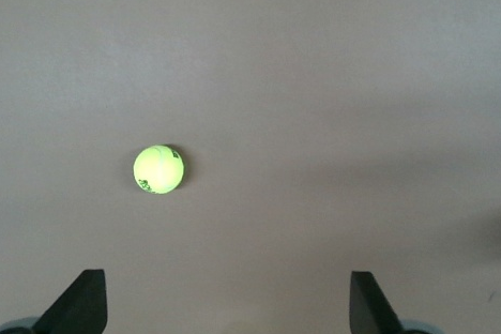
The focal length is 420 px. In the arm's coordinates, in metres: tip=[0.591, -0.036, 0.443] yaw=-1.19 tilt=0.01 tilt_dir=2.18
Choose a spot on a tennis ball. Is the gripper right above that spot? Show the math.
Tennis ball: pixel (158, 165)
Spot straight below the gripper: (249, 153)
Offset right in the picture: about -0.122 m
Offset up in the picture: about -0.007 m
Picture right, in the arm's axes = (cos(yaw), sin(yaw)) = (cos(-1.19), sin(-1.19)) = (0.372, -0.928)
Picture up, in the arm's axes = (-sin(yaw), cos(yaw)) = (0.928, 0.372)
Move = offset right * picture right + offset up * picture up = -0.122 * (0.372, -0.928) + (-0.007) * (0.928, 0.372) = (-0.052, 0.111) m
New position = tip + move = (0.591, -0.036) + (-0.052, 0.111) = (0.539, 0.075) m
Distance to move = sqrt((-0.052)^2 + 0.111^2) = 0.123 m
Lined up (within 0.02 m)? 0.123 >= 0.02, so no
